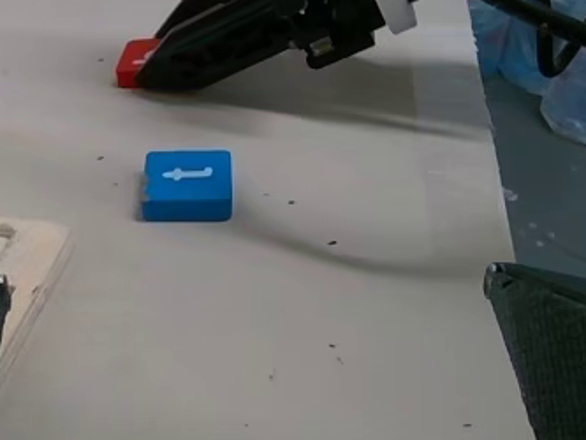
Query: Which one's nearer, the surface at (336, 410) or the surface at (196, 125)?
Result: The surface at (336, 410).
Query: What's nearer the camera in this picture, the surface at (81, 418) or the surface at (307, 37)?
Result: The surface at (81, 418).
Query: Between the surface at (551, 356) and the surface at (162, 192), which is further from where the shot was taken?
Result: The surface at (162, 192).
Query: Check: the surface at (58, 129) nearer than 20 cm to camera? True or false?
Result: False.
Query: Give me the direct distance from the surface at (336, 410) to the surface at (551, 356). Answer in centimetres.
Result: Approximately 9.1 cm.
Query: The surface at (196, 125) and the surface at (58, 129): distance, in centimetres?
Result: Approximately 5.7 cm.
